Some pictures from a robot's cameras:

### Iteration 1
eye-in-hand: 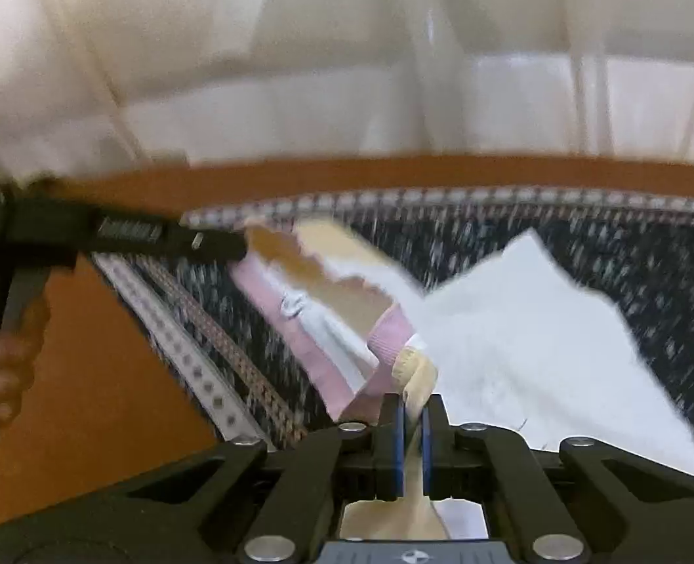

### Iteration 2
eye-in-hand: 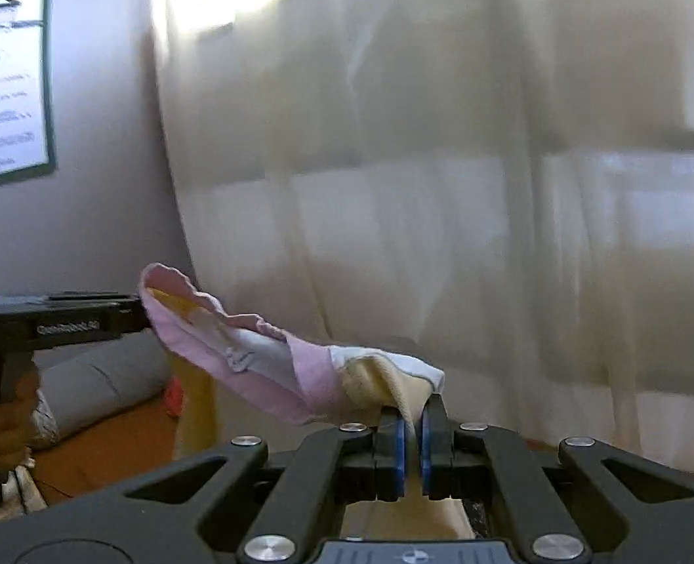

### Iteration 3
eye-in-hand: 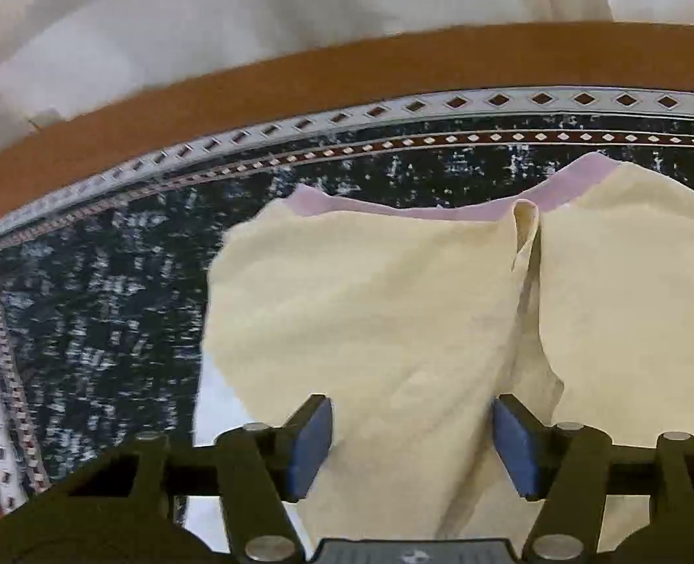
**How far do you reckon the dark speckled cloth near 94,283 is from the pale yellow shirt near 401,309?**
8.8 inches

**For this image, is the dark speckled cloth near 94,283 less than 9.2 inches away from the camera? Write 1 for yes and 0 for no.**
0

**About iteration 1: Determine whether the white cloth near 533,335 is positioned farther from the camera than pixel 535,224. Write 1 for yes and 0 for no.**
0

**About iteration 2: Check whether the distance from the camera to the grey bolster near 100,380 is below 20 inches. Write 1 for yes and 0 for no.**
0

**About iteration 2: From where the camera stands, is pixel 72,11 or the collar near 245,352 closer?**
the collar near 245,352

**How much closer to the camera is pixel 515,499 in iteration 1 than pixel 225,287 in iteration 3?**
6.4 inches

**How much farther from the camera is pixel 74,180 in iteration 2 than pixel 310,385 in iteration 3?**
42.3 inches

